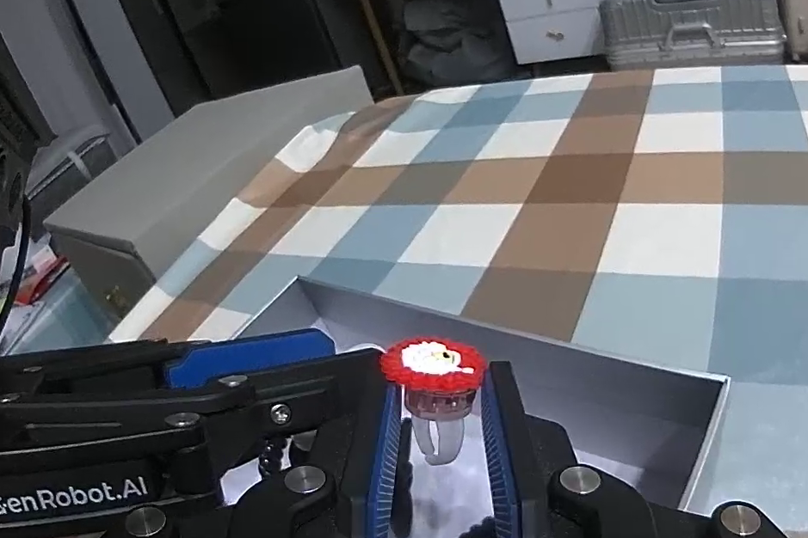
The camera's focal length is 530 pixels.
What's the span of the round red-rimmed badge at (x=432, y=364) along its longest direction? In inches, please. It's about 0.9 inches long.
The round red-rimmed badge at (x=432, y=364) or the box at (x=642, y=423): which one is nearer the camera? That's the round red-rimmed badge.
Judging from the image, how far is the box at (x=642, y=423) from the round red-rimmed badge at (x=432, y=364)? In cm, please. Close to 8.1 centimeters.
